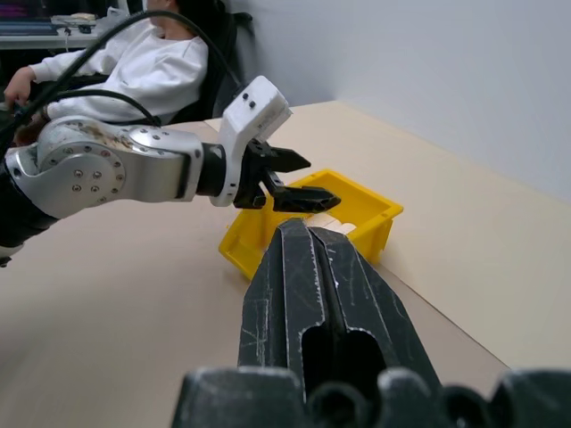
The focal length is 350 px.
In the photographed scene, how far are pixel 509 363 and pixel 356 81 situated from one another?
69.4 centimetres

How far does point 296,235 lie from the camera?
79 mm

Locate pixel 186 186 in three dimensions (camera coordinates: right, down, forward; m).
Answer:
(-0.080, -0.023, 0.298)

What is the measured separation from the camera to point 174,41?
3.323 feet

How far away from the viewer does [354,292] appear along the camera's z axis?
0.065m

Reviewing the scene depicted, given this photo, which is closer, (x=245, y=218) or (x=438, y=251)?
(x=245, y=218)

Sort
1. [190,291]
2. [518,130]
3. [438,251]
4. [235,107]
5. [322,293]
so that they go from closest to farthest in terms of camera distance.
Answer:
[322,293], [235,107], [190,291], [438,251], [518,130]

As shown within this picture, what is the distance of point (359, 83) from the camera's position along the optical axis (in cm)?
84.8

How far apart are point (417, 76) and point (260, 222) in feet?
1.768

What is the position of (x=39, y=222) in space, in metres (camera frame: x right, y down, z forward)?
(-0.180, 0.007, 0.261)

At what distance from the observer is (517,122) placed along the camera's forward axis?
1.964ft

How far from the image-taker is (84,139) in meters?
0.237

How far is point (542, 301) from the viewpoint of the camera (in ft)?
1.384

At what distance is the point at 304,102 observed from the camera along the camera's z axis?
1.022m

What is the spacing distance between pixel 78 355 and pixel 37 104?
8.47 inches

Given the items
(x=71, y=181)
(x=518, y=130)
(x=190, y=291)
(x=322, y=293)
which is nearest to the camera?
(x=322, y=293)

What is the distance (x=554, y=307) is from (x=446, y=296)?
0.132m

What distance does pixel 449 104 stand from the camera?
2.248ft

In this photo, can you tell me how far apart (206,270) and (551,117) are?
1.919ft

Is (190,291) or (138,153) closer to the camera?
(138,153)

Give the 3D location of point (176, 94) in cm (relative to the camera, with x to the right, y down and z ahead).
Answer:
(-30.2, -34.2, 101.3)

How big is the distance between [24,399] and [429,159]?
0.749 m

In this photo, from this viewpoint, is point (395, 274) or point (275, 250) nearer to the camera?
point (275, 250)
